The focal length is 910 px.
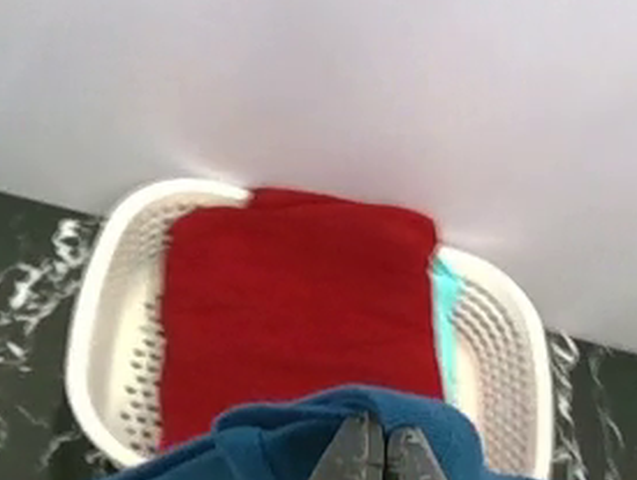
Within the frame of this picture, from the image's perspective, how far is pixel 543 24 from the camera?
556 mm

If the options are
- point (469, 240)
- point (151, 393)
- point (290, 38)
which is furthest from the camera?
point (469, 240)

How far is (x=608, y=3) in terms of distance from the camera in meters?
0.538

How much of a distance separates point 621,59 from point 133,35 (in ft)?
1.017

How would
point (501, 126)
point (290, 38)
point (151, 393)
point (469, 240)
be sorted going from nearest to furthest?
point (290, 38) < point (501, 126) < point (151, 393) < point (469, 240)

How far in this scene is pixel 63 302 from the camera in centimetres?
70.9

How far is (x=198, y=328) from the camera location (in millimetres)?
683

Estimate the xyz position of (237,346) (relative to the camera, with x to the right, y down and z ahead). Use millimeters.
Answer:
(-60, 80, 679)

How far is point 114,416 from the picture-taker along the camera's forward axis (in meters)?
0.659

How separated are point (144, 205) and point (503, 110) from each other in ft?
0.882

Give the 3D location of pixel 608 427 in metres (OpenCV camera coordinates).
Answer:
(0.268, 0.174, 0.807)

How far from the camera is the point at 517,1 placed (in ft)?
1.783

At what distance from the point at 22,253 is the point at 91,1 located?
0.757 feet

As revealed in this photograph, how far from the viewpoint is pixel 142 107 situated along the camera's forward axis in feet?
2.137

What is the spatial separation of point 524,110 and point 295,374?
25.4cm

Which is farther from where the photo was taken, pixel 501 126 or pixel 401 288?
pixel 401 288

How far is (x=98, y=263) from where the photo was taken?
64.0cm

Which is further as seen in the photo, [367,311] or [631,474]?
[631,474]

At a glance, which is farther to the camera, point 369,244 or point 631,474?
point 631,474

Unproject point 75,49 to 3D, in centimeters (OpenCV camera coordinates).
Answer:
(-15.6, -12.1, 61.2)

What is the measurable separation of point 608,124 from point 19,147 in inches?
16.87

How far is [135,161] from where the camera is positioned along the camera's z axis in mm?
700

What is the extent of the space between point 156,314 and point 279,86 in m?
0.206
